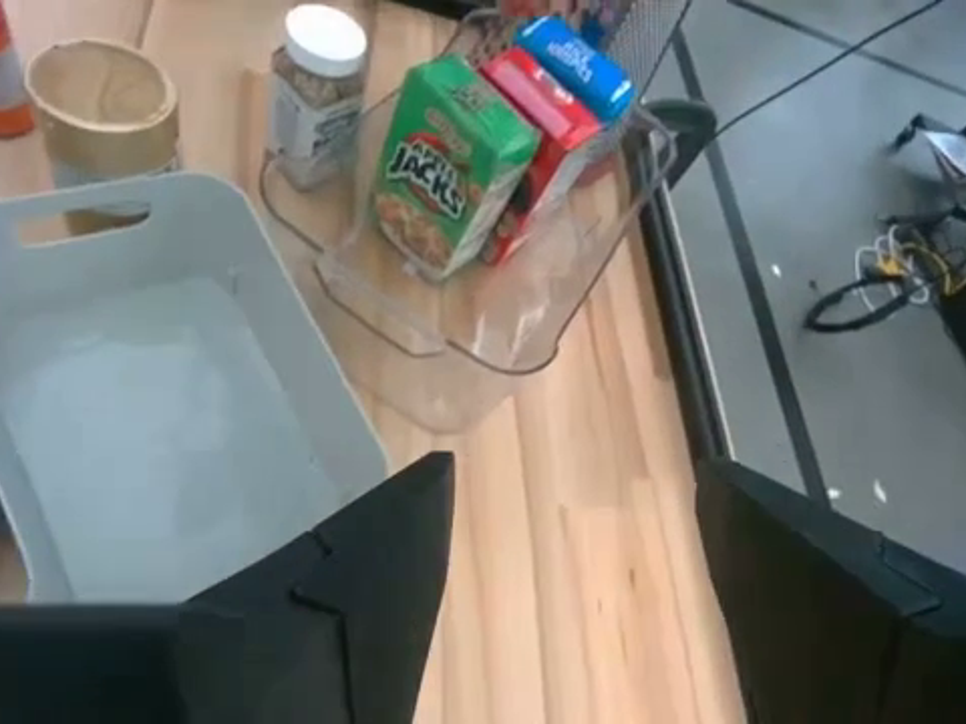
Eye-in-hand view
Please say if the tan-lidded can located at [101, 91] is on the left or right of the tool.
Left.
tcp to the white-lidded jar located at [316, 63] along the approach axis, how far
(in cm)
30.4 centimetres.
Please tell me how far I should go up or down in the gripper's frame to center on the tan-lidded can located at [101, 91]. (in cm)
7.0 centimetres up.
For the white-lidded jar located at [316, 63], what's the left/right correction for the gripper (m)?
0.130 metres to the left.
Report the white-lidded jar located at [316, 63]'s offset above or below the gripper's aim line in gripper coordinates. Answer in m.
0.087 metres up.
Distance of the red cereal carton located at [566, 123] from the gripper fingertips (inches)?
12.3 inches.
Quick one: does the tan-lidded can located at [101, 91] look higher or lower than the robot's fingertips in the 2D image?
Higher.
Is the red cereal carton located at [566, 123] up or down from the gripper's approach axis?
Up.
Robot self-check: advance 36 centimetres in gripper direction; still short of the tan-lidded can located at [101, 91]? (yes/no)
No.
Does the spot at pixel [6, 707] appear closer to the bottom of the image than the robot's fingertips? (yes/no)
Yes.
